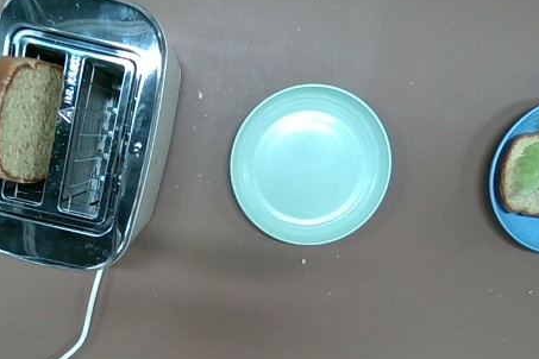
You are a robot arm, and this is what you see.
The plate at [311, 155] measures 199 mm across.
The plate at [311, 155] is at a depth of 584 mm.
